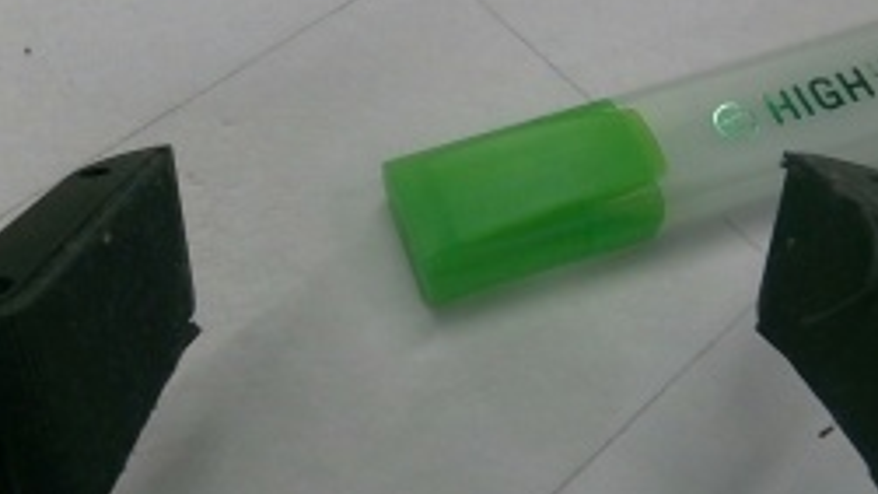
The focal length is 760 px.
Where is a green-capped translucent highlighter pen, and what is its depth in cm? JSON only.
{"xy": [526, 197], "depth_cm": 11.7}
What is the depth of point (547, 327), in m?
0.124
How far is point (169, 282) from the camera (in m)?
0.096
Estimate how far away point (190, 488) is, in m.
0.113
